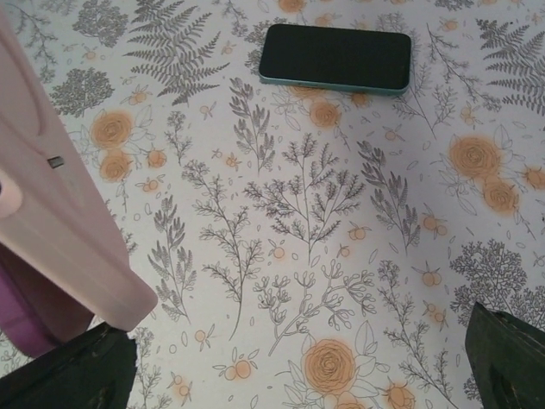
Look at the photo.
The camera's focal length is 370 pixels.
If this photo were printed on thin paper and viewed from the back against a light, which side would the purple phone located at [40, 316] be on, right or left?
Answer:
right
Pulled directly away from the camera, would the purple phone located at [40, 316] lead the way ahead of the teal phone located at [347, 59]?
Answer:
no
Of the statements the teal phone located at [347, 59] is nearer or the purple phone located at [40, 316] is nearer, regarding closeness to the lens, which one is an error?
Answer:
the teal phone is nearer
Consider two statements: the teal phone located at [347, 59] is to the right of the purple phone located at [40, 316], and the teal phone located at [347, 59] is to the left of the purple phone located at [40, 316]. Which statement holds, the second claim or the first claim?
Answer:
the first claim
